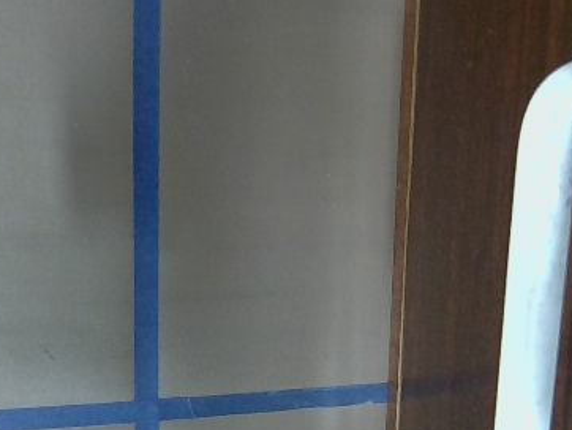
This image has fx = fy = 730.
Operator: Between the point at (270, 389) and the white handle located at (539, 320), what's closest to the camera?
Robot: The white handle located at (539, 320).
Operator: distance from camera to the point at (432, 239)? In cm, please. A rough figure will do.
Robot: ~29 centimeters.
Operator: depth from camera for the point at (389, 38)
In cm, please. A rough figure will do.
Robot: ~31 centimeters.
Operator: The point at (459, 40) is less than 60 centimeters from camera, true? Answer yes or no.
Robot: Yes.
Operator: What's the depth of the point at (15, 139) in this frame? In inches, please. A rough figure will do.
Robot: ~11 inches.
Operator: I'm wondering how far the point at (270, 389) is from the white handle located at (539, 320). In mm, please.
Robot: ~181 millimeters.
